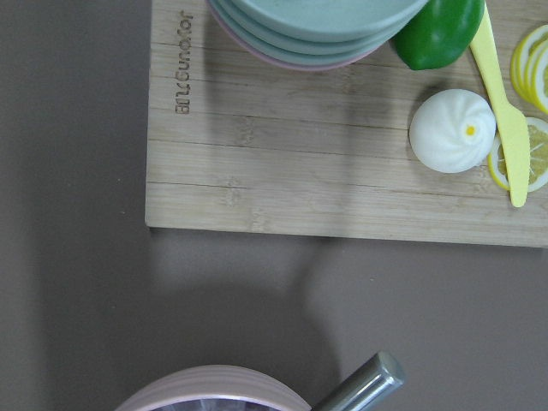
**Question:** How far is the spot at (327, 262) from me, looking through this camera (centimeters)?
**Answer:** 32.8 cm.

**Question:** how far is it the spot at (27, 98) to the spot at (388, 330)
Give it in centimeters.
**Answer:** 34.0 cm.

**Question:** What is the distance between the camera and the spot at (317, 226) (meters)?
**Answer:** 0.307 m.

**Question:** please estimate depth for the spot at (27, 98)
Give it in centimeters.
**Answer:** 29.2 cm.

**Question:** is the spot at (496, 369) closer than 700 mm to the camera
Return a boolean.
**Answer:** True

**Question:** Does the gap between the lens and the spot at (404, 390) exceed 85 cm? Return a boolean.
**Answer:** False

